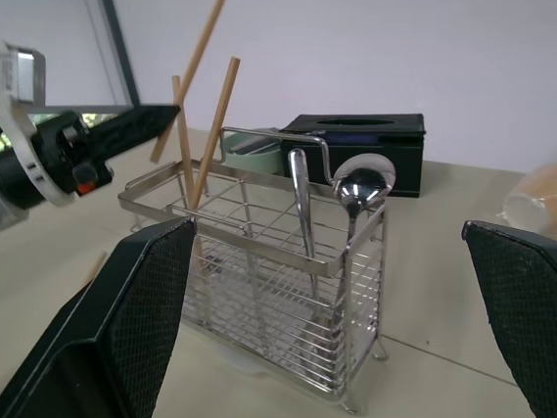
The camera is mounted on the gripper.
Which one is closer to the lens, the point at (x=126, y=134) or the point at (x=513, y=350), in this image?
a. the point at (x=513, y=350) b. the point at (x=126, y=134)
a. the point at (x=513, y=350)
Along the viewing direction, how far away is the point at (x=187, y=202)?
a. 0.591 m b. 1.053 m c. 0.331 m d. 0.186 m
c. 0.331 m
Which one is more in the foreground, the point at (x=24, y=167) or the point at (x=120, y=261)?
a. the point at (x=120, y=261) b. the point at (x=24, y=167)
a. the point at (x=120, y=261)
Which is closer to where the photo was taken from, the spoon at pixel (x=357, y=191) or the point at (x=261, y=354)?
a. the point at (x=261, y=354) b. the spoon at pixel (x=357, y=191)
b. the spoon at pixel (x=357, y=191)
Tell me if the point at (x=96, y=9) is nearer to the camera than 1.5 m.
a. Yes b. No
a. Yes
